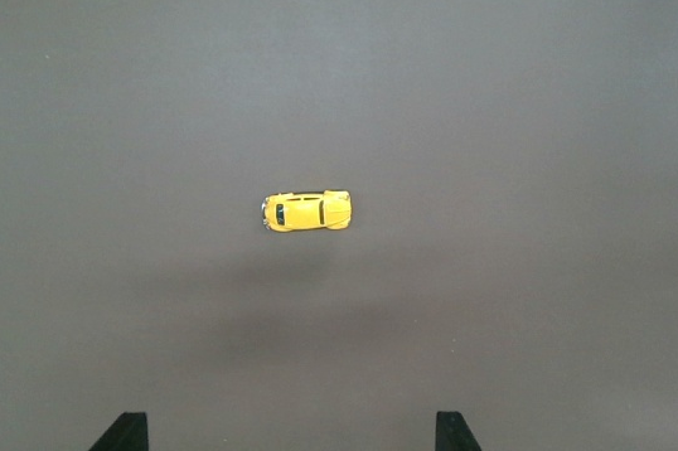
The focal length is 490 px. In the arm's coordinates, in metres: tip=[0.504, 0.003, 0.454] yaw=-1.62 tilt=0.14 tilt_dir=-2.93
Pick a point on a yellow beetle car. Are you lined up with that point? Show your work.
Yellow beetle car: at (290, 211)
Spot straight below the gripper: (302, 206)
Error right in the image ~ -0.014 m
Error up in the image ~ -0.005 m
Image right, in the arm's axes = (cos(yaw), sin(yaw)) = (cos(-1.62), sin(-1.62)) = (-0.049, -0.999)
Image up, in the arm's axes = (-sin(yaw), cos(yaw)) = (0.999, -0.049)
Move = error right * image right + error up * image up = -0.014 * (-0.049, -0.999) + (-0.005) * (0.999, -0.049) = (-0.004, 0.014) m
New position = tip + move = (0.504, 0.003) + (-0.004, 0.014) = (0.500, 0.017) m
Distance to move = sqrt((-0.004)**2 + 0.014**2) = 0.015 m
Lined up (within 0.02 m)? 0.015 < 0.02, so yes
